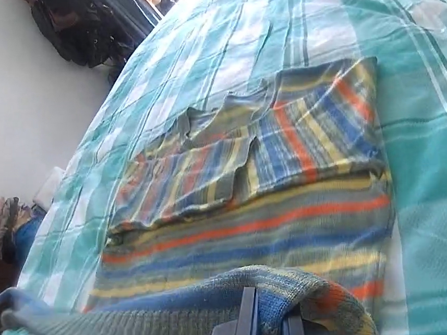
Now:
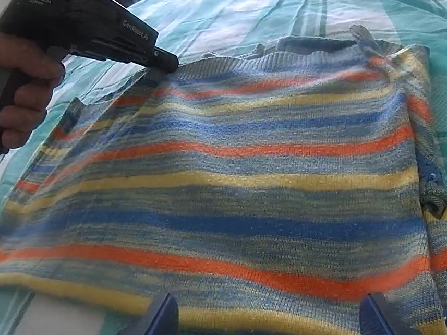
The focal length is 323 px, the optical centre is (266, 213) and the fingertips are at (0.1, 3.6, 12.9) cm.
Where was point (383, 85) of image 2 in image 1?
[344, 100]
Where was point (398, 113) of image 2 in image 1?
[352, 120]
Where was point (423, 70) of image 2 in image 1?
[369, 79]
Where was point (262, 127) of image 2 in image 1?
[275, 149]
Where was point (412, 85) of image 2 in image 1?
[362, 94]
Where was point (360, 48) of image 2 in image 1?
[330, 72]
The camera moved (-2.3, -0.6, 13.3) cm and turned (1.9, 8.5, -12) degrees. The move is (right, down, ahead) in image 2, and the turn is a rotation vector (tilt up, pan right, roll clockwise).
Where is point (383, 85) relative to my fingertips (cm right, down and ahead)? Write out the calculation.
In image 1: (344, 100)
Lens distortion: large, but it mostly cancels out here
Without the rotation = (344, 100) rotated by (-1.9, -8.5, 12) degrees = (314, 128)
Shift in x = 314 - 383 = -69 px
Pixels from centre = 314 - 266 = 48 px
Depth = (focal length * move right - pixels from centre * move ahead) / shift = (323 * (-2.3) - 48 * 13.3) / (-69) = (-742.9 - 638.4) / (-69) = -1381.3 / (-69) = 20.0 cm
Right of the camera ≈ 8.1 cm
Down from the camera ≈ -8.8 cm
From the fingertips = (right, down, depth) - fingertips = (8.1, -8.8, 20.0) - (0.1, 3.6, 12.9) = (8.0, -12.4, 7.1) cm
Between the fingers? no
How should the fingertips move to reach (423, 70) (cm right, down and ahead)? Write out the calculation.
In image 1: (369, 79)
Lens distortion: too large to triangulate
Depth by eye ≈ 19.3 cm
Right of the camera ≈ 11.1 cm
Down from the camera ≈ -10.1 cm
From the fingertips = (right, down, depth) - fingertips = (11.1, -10.1, 19.3) - (0.1, 3.6, 12.9) = (11.0, -13.7, 6.4) cm
Between the fingers? no
